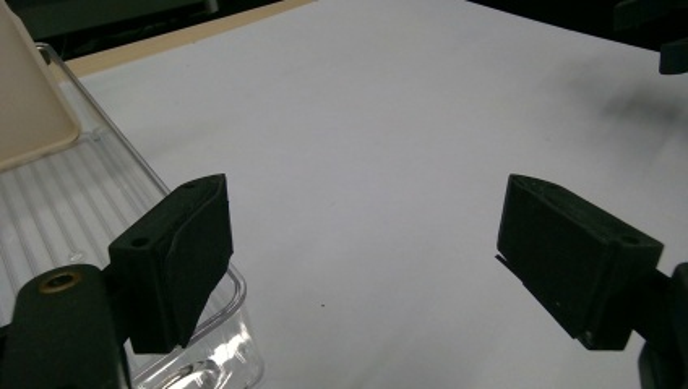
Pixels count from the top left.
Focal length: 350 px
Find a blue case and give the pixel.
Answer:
I can't find the blue case in this picture.
Could you work out the distance between the tray at 73,211 and the spot at 130,273, in inches? Reply in plain English.
Answer:
It comes to 8.3 in.
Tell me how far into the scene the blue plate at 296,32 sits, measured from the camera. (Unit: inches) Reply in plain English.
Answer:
I can't tell, because I don't see any blue plate.
